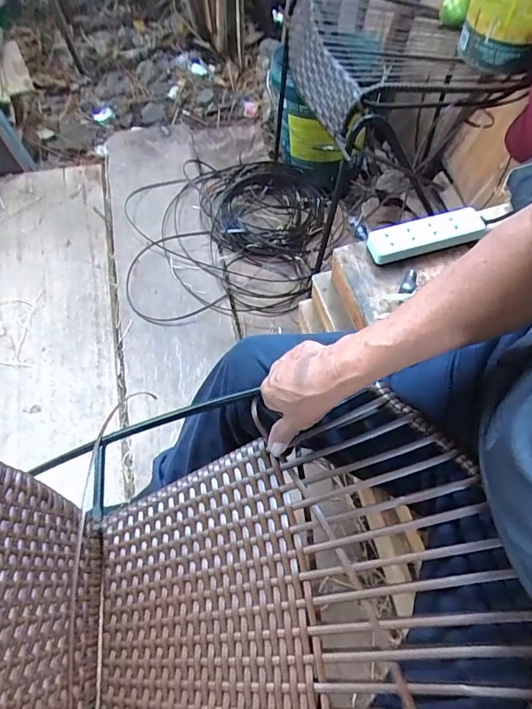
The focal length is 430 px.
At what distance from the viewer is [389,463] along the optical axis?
1.419 feet

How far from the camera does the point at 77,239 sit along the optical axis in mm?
1110

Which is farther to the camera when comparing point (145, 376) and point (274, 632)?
point (145, 376)

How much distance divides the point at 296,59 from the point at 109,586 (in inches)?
34.33

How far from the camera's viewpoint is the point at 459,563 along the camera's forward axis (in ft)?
1.263

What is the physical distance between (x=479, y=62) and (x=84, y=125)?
1.377m

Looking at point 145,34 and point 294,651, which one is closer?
point 294,651

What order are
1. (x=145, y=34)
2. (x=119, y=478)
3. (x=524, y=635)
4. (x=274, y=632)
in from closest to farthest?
1. (x=524, y=635)
2. (x=274, y=632)
3. (x=119, y=478)
4. (x=145, y=34)

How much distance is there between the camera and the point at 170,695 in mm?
403

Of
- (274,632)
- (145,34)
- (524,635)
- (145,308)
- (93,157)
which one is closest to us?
(524,635)

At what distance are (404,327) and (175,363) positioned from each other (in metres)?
0.651

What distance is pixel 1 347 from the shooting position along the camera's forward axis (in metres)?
0.957

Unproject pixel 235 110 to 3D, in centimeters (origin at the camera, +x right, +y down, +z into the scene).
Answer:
(-11.4, -90.0, 158.9)

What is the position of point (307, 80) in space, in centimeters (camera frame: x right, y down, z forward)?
(7.2, -47.7, 75.0)

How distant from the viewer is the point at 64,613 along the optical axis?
447 millimetres

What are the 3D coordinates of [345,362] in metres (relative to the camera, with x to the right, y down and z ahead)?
(0.070, 0.007, 0.377)

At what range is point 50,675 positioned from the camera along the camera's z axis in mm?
414

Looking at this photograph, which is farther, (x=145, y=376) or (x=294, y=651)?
(x=145, y=376)

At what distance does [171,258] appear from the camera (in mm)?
1065

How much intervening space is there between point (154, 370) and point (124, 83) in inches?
54.18

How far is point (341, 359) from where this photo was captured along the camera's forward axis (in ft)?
1.247

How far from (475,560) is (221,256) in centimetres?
86.4

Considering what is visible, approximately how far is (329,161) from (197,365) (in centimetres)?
76.6
